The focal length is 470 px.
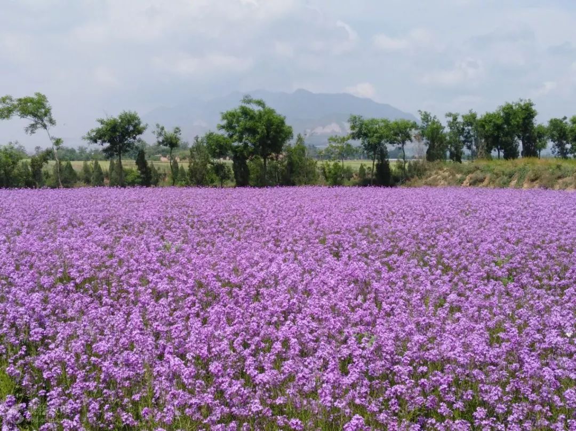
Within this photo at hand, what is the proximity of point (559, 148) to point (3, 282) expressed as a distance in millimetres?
56844

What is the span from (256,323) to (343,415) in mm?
1608

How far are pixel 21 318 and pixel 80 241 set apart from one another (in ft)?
11.8

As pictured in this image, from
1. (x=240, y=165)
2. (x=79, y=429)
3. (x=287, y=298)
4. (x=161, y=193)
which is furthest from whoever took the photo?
(x=240, y=165)

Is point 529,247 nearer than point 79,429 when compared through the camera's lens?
No

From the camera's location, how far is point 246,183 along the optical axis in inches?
1266

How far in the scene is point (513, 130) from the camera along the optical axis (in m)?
38.1

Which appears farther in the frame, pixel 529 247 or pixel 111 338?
pixel 529 247

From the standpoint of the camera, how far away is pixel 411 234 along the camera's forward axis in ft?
31.1

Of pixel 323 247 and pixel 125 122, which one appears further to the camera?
pixel 125 122

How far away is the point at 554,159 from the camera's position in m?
27.8

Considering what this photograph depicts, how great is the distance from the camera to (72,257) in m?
7.38

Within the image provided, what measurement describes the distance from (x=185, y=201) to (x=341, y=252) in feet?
28.9

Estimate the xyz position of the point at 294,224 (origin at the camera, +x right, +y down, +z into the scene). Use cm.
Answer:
(15, 19, 1068)

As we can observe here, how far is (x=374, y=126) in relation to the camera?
32.2 metres

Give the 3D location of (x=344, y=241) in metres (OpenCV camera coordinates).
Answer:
(1.08, 0.49, 8.95)

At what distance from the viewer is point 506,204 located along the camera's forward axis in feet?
47.3

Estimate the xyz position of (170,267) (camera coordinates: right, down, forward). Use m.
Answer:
(-1.82, 0.80, 7.28)

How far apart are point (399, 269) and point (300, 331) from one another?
2.86m

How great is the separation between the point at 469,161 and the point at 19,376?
33751mm

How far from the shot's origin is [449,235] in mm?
9430

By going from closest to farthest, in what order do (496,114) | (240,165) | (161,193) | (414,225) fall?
1. (414,225)
2. (161,193)
3. (240,165)
4. (496,114)

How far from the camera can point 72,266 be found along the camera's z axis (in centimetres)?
730
